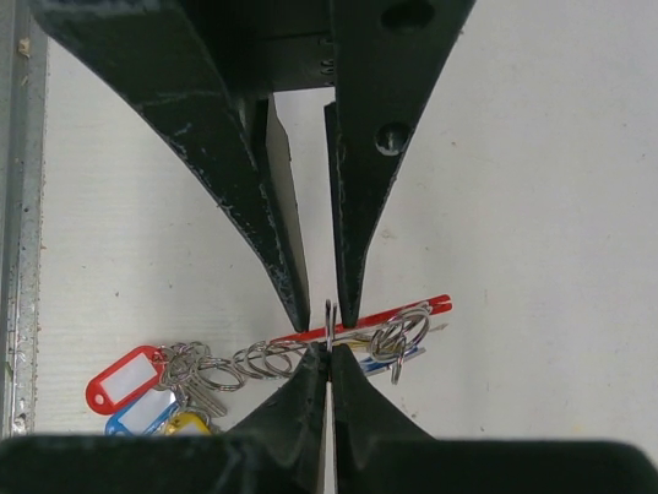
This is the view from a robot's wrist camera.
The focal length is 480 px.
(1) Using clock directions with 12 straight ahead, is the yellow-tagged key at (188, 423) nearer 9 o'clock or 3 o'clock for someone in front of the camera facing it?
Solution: 3 o'clock
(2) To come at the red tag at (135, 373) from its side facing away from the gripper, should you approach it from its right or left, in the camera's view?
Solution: left
